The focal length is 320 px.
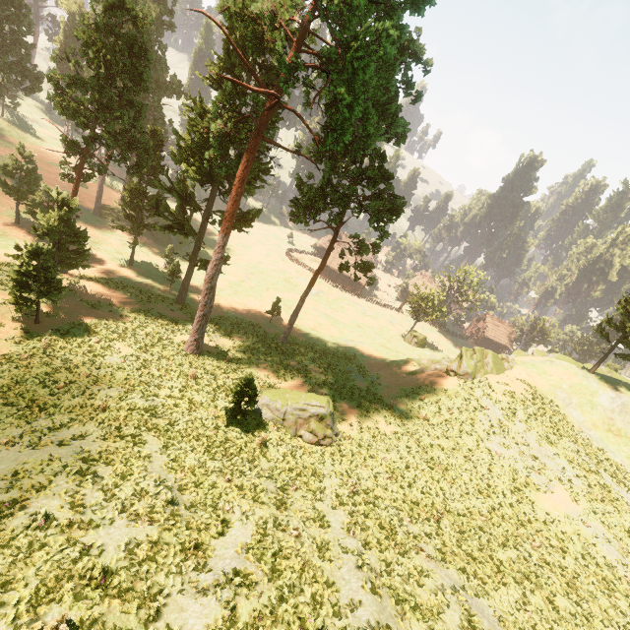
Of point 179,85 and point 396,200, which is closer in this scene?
point 396,200

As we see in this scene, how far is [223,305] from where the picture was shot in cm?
4172

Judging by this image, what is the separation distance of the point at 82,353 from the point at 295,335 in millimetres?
23906

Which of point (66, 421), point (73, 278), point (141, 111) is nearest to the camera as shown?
point (66, 421)

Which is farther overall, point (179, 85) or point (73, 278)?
point (179, 85)

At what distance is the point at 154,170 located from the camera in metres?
34.6

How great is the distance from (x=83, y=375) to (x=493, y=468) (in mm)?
28198

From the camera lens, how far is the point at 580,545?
18078mm

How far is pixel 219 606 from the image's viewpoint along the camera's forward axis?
8.86 metres

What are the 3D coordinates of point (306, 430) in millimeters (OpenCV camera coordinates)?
(-569, 7872, 21438)

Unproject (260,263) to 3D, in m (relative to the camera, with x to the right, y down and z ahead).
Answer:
(-10.99, -10.39, 63.34)

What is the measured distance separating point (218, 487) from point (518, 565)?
1598 cm

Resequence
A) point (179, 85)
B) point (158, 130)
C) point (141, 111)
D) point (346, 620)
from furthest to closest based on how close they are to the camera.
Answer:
1. point (179, 85)
2. point (158, 130)
3. point (141, 111)
4. point (346, 620)

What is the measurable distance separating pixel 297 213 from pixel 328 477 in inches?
894

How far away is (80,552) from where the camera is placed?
9.05 m

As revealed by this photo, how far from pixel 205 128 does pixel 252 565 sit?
98.0 feet

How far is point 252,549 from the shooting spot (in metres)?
11.1

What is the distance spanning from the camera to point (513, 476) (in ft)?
71.9

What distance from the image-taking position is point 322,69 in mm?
20000

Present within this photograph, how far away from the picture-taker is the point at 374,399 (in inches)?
1131

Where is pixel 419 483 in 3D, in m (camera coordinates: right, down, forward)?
(6.74, 10.85, 20.25)

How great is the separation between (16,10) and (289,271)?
4900 centimetres

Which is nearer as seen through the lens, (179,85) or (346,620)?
(346,620)
